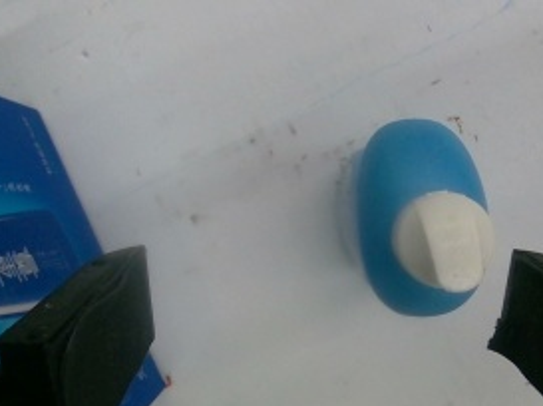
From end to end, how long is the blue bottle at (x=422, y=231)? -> About 81 mm
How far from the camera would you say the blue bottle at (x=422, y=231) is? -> About 141 mm
